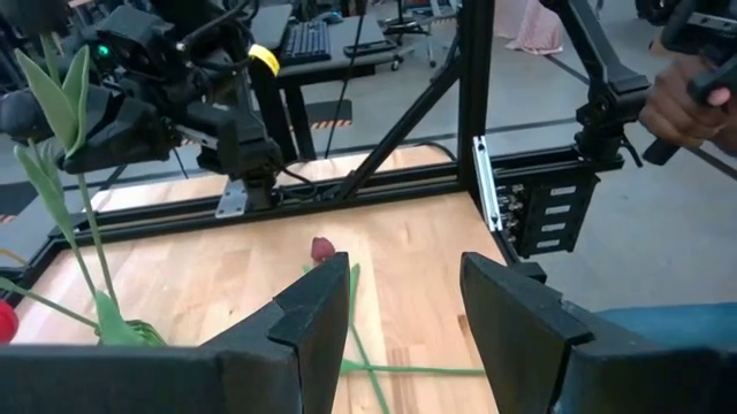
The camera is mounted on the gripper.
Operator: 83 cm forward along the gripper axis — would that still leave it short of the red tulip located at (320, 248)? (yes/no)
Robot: no
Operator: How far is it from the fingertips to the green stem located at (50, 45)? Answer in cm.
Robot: about 30.4 cm
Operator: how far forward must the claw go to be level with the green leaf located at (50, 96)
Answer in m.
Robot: about 0.168 m
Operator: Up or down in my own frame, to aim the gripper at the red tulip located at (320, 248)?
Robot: down
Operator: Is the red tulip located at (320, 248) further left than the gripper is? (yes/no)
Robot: yes
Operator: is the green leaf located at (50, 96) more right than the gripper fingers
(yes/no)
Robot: no
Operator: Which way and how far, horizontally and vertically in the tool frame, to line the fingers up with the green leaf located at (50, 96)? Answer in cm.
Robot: 23.2 cm left, then 4.3 cm up
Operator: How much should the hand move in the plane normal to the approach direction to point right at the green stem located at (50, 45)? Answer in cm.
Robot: 23.2 cm left, then 7.6 cm up
